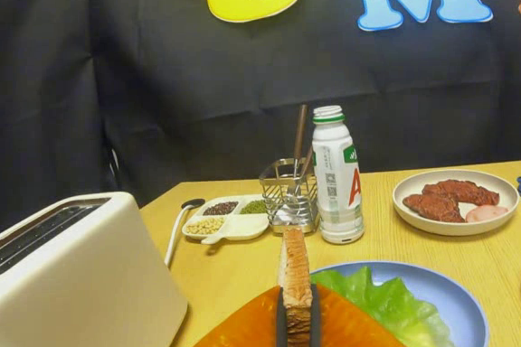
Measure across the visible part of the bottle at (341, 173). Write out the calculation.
Real size ≈ 5.5 cm
Opposite edges: (316, 176), (359, 172)
Size in pixels = √((359 - 316)² + (176 - 172)²) = 43 px
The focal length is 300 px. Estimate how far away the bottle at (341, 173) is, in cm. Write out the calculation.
Distance = focal length · real size / size in pixels = 300 · 5.5 / 43 = 38.4 cm
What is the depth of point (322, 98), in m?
0.700
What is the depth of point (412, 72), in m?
0.635
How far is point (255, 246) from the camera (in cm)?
42.3
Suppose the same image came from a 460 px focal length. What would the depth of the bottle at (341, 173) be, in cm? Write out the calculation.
Distance = focal length · real size / size in pixels = 460 · 5.5 / 43 = 58.8 cm
